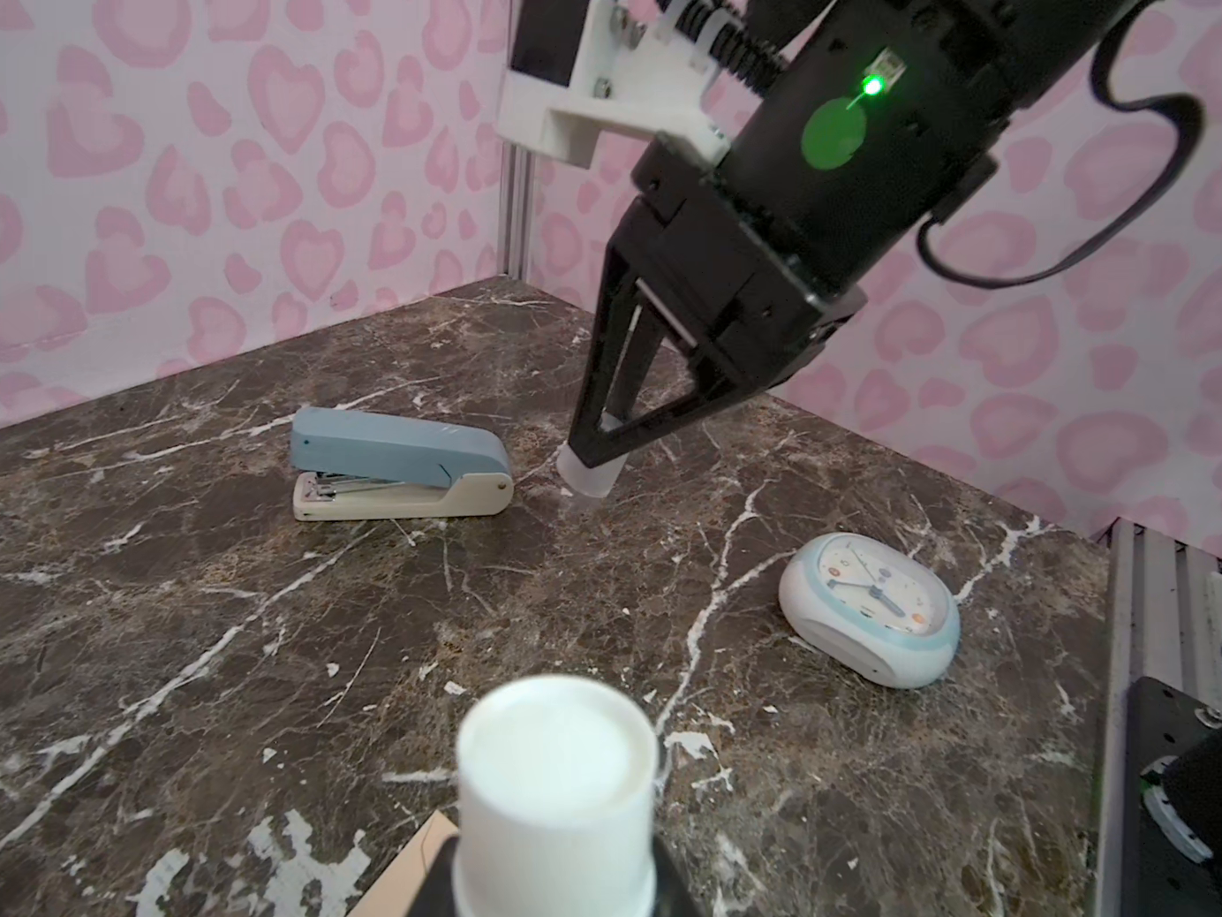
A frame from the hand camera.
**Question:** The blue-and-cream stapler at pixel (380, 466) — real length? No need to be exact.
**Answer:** 6 in

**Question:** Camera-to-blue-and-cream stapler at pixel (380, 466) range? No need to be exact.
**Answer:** 16 in

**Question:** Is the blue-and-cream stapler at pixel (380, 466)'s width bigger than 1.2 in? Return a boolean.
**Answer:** True

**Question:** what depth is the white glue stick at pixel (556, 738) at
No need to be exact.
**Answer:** 3 in

